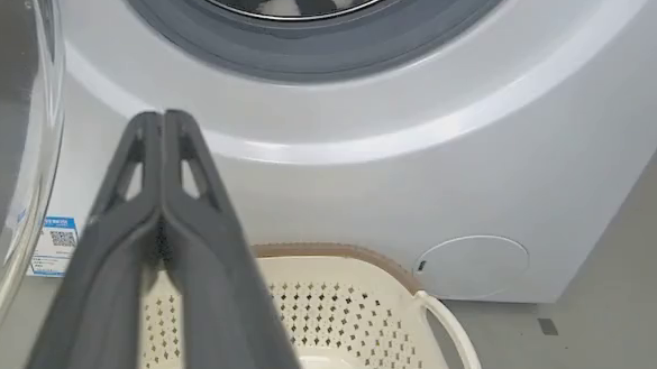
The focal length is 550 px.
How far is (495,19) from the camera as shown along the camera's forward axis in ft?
1.493

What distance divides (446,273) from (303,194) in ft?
0.638

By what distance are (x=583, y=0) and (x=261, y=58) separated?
242 mm

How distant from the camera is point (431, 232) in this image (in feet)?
1.972

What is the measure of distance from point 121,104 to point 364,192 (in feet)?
0.789

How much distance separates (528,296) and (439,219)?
173mm

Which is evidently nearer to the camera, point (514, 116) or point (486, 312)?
point (514, 116)

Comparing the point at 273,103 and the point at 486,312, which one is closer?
the point at 273,103

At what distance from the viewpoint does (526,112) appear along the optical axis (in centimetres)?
49.8

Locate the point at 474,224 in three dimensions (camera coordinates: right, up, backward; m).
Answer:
(0.134, -0.036, -0.598)

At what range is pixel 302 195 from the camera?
0.546 m

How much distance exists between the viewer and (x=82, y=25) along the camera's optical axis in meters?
0.405

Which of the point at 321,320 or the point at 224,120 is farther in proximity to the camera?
the point at 321,320

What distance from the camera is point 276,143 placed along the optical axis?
0.514m

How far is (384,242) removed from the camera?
0.608 m

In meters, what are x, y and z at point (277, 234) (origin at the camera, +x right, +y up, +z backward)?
(-0.053, -0.052, -0.584)

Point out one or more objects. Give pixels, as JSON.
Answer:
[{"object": "cream perforated basket", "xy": [443, 332]}]

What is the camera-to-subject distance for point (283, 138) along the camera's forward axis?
513 millimetres
